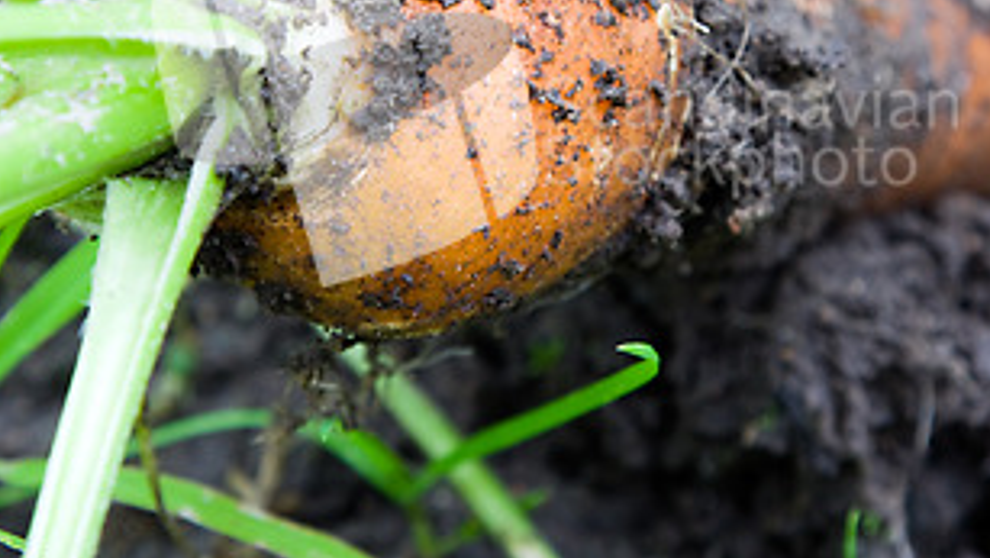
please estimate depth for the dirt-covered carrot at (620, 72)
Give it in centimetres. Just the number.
20.4
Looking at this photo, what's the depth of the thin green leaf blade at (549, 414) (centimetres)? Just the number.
22.3
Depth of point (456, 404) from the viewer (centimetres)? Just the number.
25.5
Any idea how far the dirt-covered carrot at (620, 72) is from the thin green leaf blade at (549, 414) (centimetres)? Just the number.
4.6
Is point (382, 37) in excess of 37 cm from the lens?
No
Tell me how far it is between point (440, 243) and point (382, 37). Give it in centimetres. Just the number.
2.2
